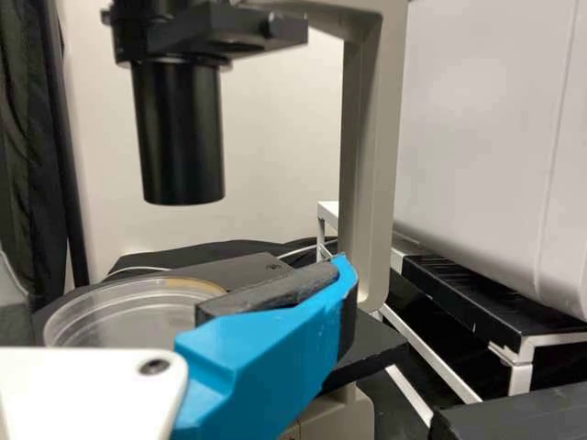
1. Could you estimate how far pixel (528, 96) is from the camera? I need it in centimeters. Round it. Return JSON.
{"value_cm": 29}
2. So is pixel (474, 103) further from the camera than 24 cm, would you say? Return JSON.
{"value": true}
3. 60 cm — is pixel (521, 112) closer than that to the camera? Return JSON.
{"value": true}
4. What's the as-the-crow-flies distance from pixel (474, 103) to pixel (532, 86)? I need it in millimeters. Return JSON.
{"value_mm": 55}
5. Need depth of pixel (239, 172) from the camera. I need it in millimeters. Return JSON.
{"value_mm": 906}
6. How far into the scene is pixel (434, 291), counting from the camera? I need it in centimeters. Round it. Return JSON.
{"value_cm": 41}
